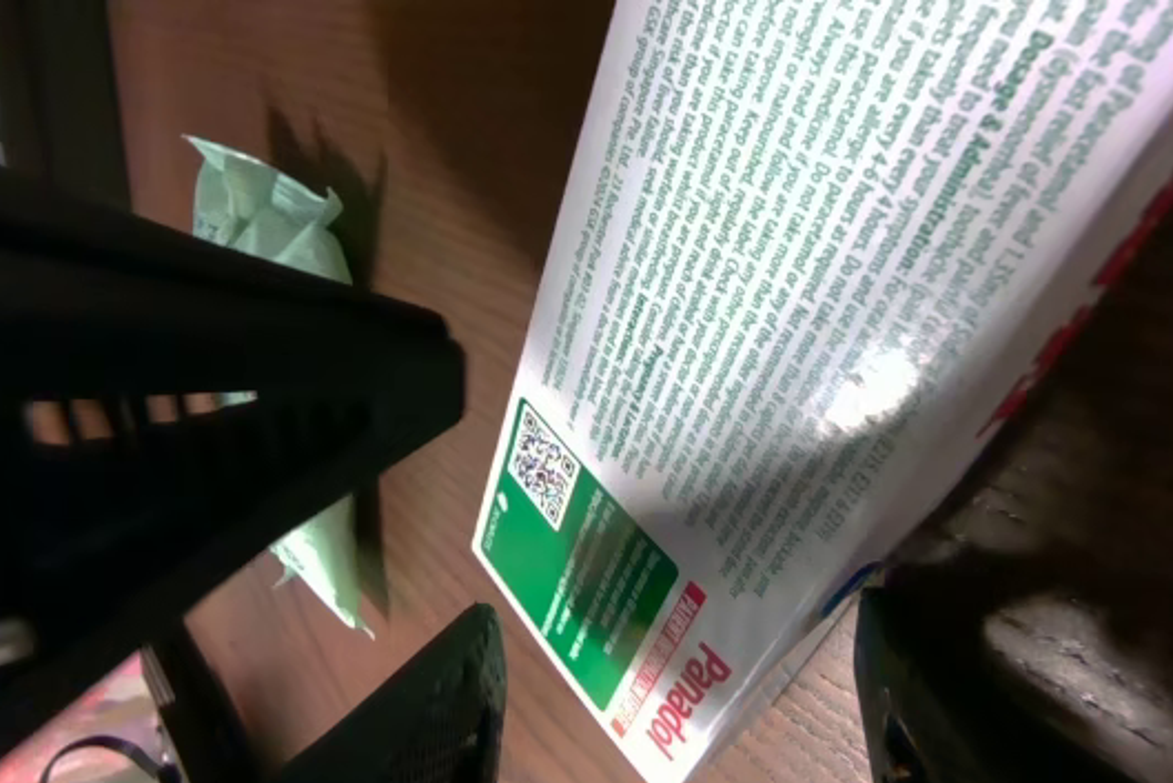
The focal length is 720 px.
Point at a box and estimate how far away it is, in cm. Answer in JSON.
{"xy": [881, 174], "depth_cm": 6.5}
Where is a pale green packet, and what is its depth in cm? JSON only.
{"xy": [260, 214], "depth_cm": 18.1}
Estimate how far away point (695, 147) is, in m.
0.078
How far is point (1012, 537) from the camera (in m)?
0.082
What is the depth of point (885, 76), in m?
0.063
